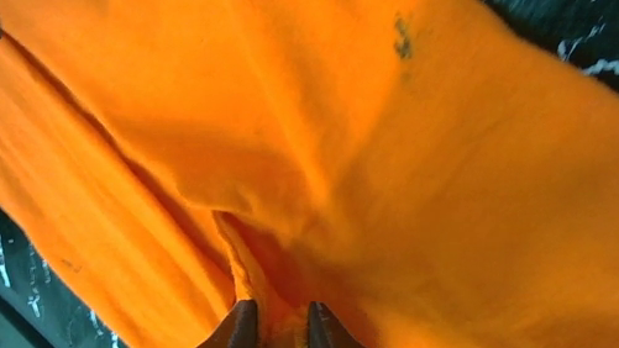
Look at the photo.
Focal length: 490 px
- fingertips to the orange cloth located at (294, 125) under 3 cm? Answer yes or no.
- No.
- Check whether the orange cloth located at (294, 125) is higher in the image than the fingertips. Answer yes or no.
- Yes.
